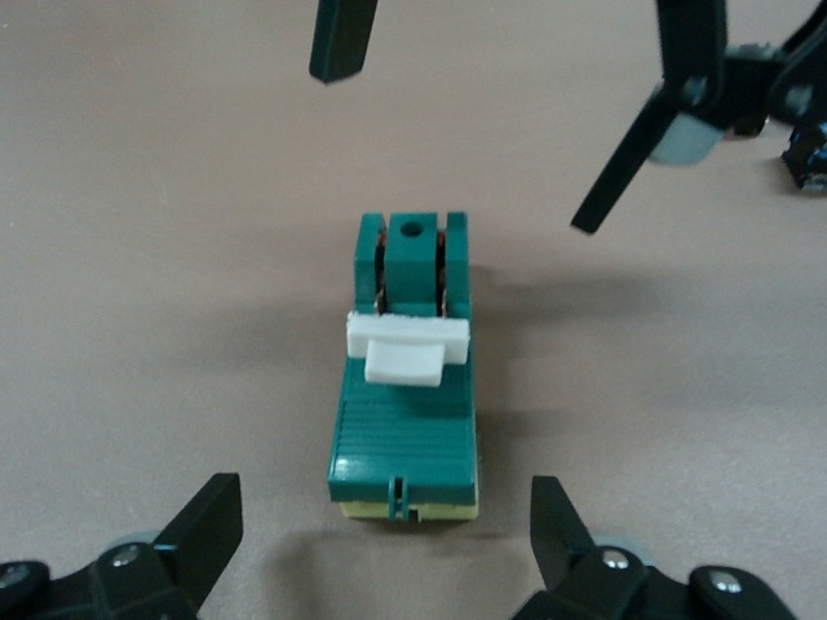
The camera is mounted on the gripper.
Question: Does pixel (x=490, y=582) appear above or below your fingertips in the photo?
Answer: Pixel (x=490, y=582) appears below the fingertips in the photo.

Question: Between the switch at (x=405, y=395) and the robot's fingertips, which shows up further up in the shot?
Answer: In the shot, the switch at (x=405, y=395) appears further up.

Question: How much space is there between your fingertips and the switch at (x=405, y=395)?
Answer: About 3.8 centimeters from the switch at (x=405, y=395).

